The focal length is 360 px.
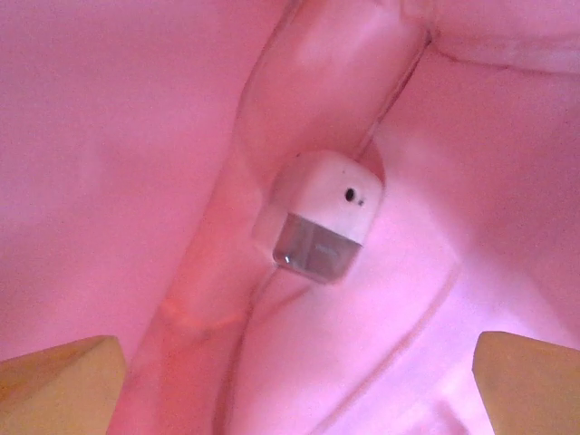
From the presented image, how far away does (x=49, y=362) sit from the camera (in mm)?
75

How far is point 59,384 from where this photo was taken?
2.76 inches

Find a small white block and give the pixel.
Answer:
[322,218]

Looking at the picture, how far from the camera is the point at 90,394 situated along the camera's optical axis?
80 mm

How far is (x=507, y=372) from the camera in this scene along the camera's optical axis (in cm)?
7.9

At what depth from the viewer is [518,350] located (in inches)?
3.05

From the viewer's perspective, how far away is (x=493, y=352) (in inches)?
3.33

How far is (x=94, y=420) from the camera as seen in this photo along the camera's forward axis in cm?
8.2

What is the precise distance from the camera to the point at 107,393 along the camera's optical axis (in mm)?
87

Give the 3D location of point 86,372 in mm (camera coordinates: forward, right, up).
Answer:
(79, -45, -34)
